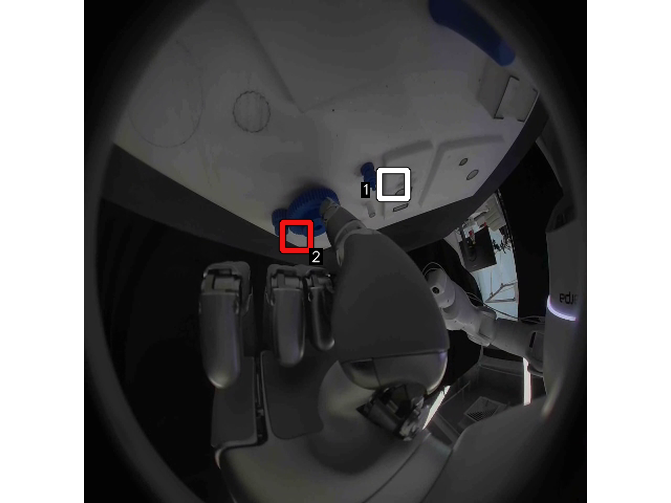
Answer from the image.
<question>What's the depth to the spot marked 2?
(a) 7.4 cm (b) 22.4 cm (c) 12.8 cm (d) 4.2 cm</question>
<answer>b</answer>
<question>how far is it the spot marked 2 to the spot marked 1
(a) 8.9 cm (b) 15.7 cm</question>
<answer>b</answer>
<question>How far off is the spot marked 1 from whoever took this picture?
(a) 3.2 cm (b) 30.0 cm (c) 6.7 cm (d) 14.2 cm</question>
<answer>d</answer>
